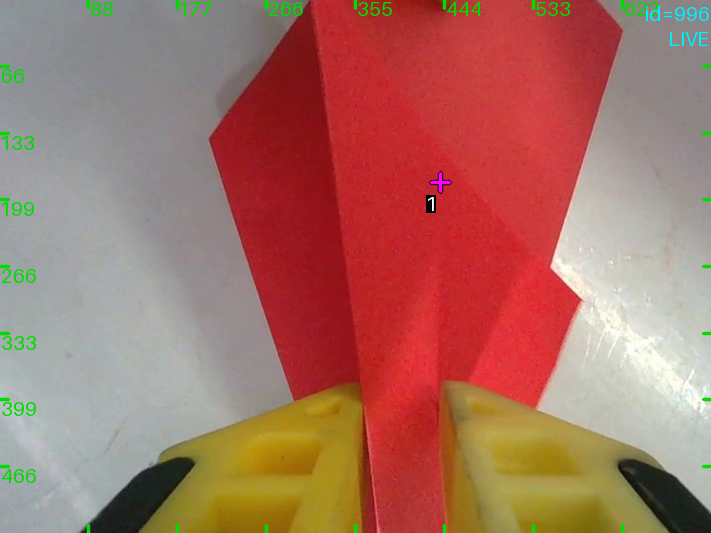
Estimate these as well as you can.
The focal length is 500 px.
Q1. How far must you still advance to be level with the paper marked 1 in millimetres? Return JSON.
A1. {"estimate_mm": 50}

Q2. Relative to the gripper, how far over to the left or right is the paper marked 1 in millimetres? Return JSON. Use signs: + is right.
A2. {"right_mm": 9}

